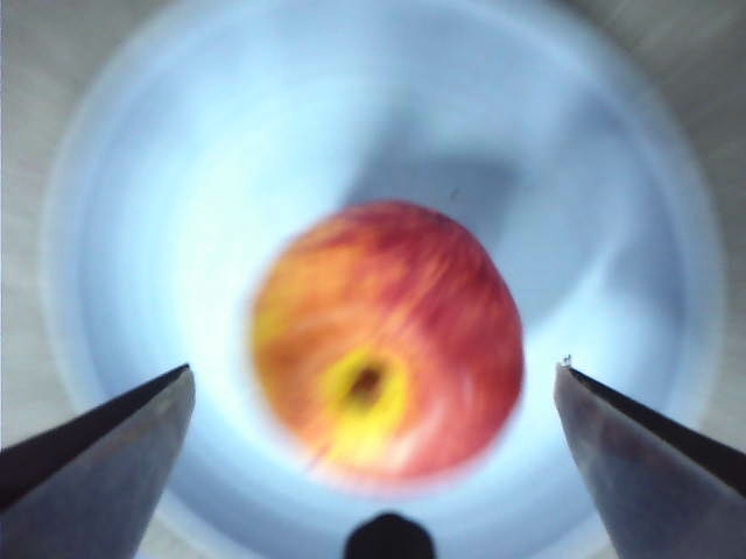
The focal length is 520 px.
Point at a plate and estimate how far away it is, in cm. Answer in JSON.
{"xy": [153, 233], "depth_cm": 18.8}
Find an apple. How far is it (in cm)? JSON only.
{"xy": [391, 373], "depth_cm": 11.6}
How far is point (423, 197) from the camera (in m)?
0.170
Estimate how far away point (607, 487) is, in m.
0.110
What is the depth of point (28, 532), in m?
0.074
